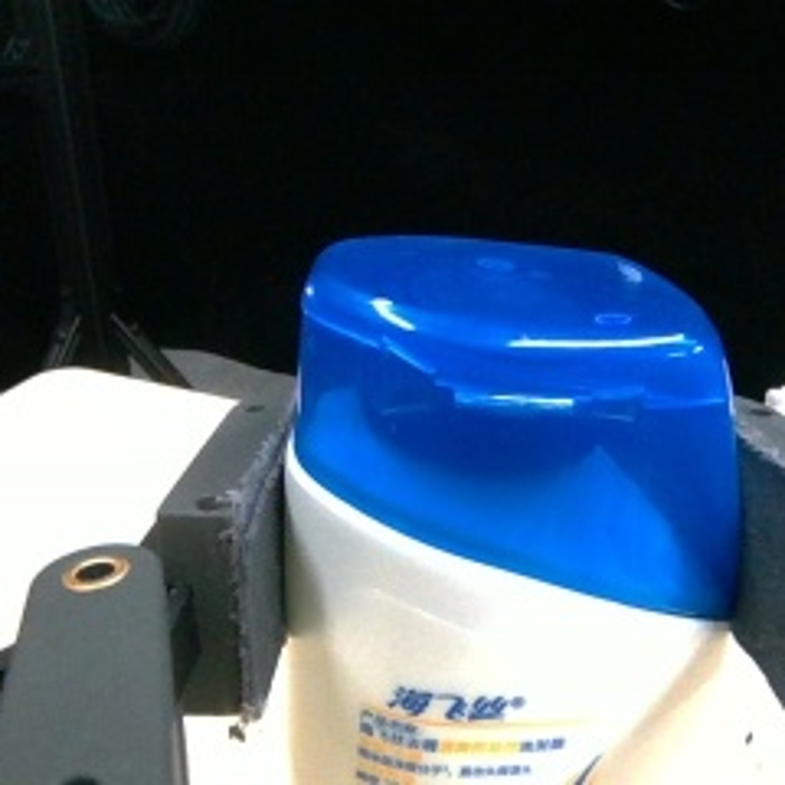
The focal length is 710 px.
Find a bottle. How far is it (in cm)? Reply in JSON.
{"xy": [515, 466], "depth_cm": 7.2}
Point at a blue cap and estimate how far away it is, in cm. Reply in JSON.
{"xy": [515, 423], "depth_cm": 7.1}
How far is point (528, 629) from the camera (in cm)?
7.4
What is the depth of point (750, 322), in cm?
113.3
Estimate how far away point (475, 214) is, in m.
1.185
